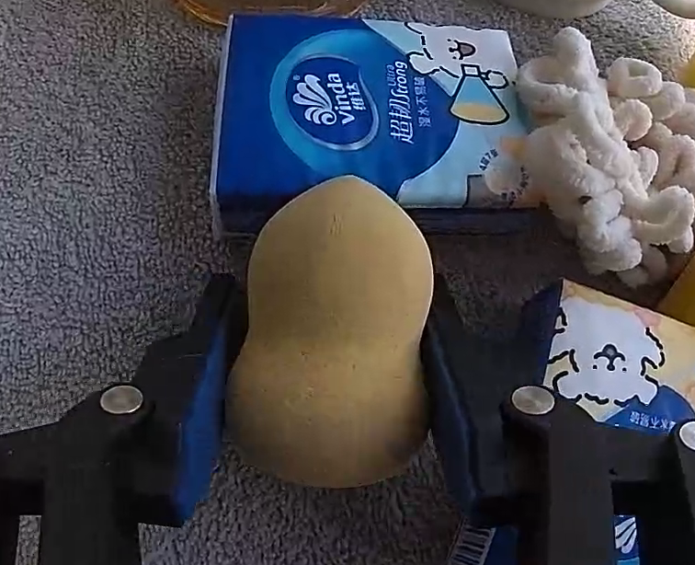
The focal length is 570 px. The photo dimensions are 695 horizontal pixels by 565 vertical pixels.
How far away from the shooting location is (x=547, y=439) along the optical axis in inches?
3.00

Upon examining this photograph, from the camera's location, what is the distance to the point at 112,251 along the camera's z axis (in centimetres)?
13.0

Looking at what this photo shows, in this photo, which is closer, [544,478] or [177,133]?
[544,478]

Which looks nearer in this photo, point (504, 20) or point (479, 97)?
point (479, 97)

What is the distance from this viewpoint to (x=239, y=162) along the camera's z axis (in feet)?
0.377

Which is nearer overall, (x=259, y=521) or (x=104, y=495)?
(x=104, y=495)

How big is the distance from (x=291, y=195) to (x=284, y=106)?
21 mm

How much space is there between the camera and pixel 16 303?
122mm

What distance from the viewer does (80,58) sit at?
14.4 cm

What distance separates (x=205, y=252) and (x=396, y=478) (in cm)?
6.9

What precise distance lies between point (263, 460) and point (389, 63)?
3.57 inches

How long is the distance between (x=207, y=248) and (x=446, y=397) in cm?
7.0

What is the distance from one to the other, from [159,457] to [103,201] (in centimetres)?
8.1

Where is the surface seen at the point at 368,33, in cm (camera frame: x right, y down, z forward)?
(0.5, -6.0, 12.8)

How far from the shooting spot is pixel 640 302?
0.142 metres

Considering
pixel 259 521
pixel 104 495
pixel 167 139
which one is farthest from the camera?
pixel 167 139

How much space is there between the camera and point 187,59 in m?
0.148

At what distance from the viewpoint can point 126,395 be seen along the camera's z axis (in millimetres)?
83

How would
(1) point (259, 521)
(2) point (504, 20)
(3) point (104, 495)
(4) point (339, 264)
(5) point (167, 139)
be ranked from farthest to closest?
1. (2) point (504, 20)
2. (5) point (167, 139)
3. (1) point (259, 521)
4. (4) point (339, 264)
5. (3) point (104, 495)

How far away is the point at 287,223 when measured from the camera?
0.334ft

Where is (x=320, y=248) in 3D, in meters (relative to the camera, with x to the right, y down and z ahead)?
(-0.005, -0.006, 0.098)

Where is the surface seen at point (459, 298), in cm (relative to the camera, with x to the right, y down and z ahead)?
(2.7, 0.5, 13.9)
